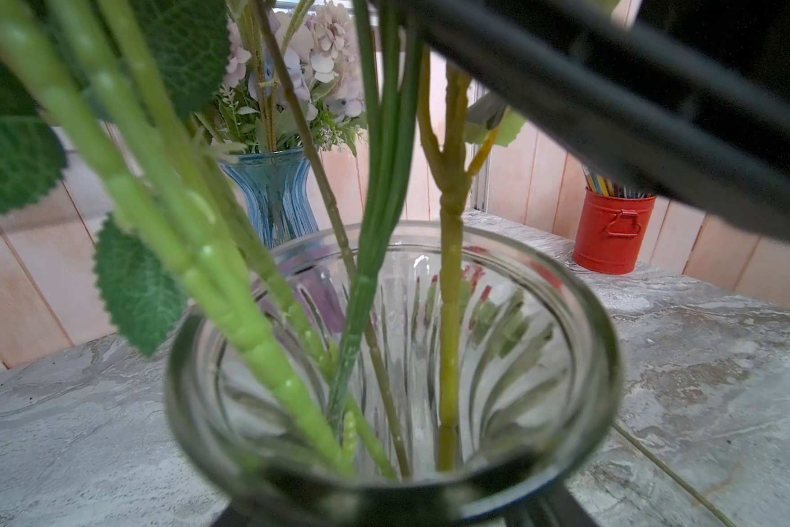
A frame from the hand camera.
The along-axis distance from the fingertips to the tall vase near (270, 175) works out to 8.8 inches.
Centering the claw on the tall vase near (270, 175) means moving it 4.7 inches left and 1.1 inches up.
